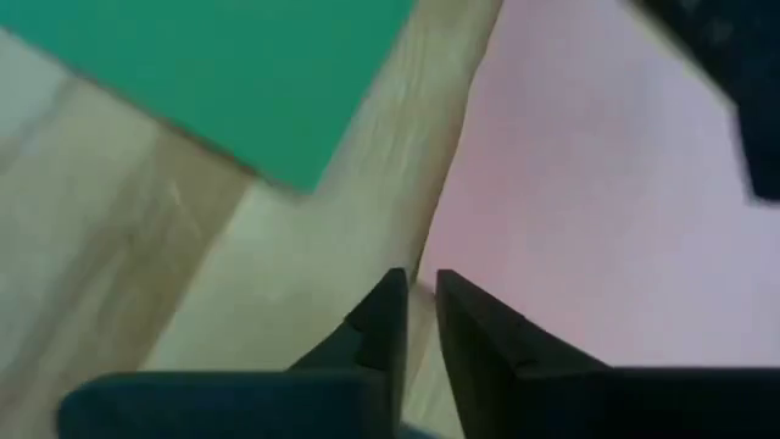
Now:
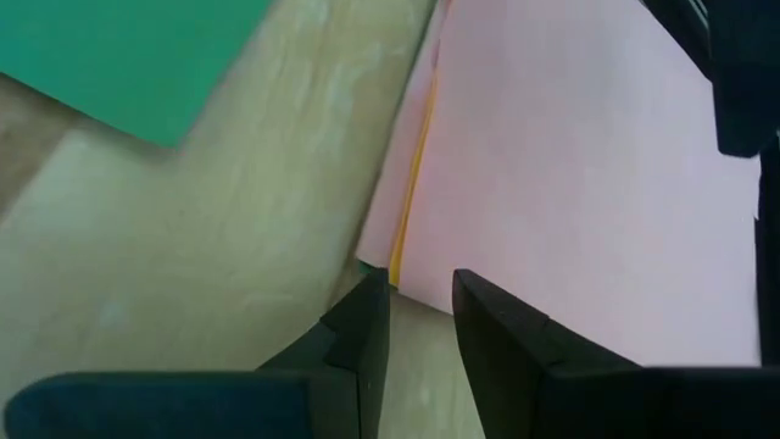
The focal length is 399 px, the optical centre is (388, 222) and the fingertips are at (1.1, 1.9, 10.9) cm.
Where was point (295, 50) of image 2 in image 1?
[383, 120]
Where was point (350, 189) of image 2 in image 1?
[416, 218]
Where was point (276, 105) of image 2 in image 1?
[370, 160]
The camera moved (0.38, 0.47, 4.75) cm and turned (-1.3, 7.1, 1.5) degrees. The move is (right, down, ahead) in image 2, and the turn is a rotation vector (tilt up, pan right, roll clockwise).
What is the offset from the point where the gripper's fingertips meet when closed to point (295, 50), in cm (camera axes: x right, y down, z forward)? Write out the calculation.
Same point in image 1: (383, 120)
Lens distortion: small
With the camera's turn undone = (383, 120) rotated by (1.3, -7.1, -1.5) degrees = (330, 110)
Parallax in y = 110 − 50 = 60 px
Pixels from centre = 110 − 222 = -112 px
Depth = (focal length × move down − pixels from centre × move ahead) / parallax = (399 × 0.47 − (-112) × 4.75) / 60 = (187.53 − (-532)) / 60 = 719.53 / 60 = 12.0 cm
Right of the camera = (x − centre x) × depth / focal length = (295 − 388) × 12.0 / 399 = -2.8 cm
Down from the camera = (y − centre y) × depth / focal length = (50 − 222) × 12.0 / 399 = -5.2 cm
Offset = (right, down, depth) − fingertips = (-2.8, -5.2, 12.0) − (1.1, 1.9, 10.9) = (-3.9, -7.1, 1.1) cm
Is that point where the fingertips would close? no
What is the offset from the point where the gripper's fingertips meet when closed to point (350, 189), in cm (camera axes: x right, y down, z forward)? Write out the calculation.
Same point in image 1: (416, 218)
Lens distortion: small
With the camera's turn undone = (416, 218) rotated by (1.3, -7.1, -1.5) degrees = (366, 209)
Parallax in y = 209 − 189 = 20 px
Pixels from centre = 209 − 222 = -13 px
Depth = (focal length × move down − pixels from centre × move ahead) / parallax = (399 × 0.47 − (-13) × 4.75) / 20 = (187.53 − (-61.75)) / 20 = 249.28 / 20 = 12.5 cm
Right of the camera = (x − centre x) × depth / focal length = (350 − 388) × 12.5 / 399 = -1.2 cm
Down from the camera = (y − centre y) × depth / focal length = (189 − 222) × 12.5 / 399 = -1.0 cm
Offset = (right, down, depth) − fingertips = (-1.2, -1.0, 12.5) − (1.1, 1.9, 10.9) = (-2.3, -2.9, 1.6) cm
Is that point where the fingertips would close? no
